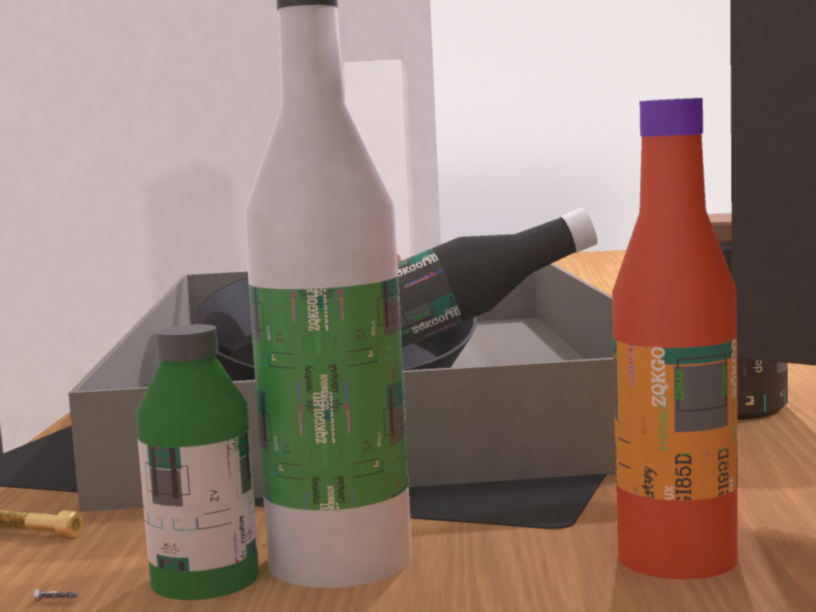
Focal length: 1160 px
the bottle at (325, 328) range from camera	555 millimeters
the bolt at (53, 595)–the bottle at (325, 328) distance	191 millimeters
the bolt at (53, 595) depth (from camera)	574 millimeters
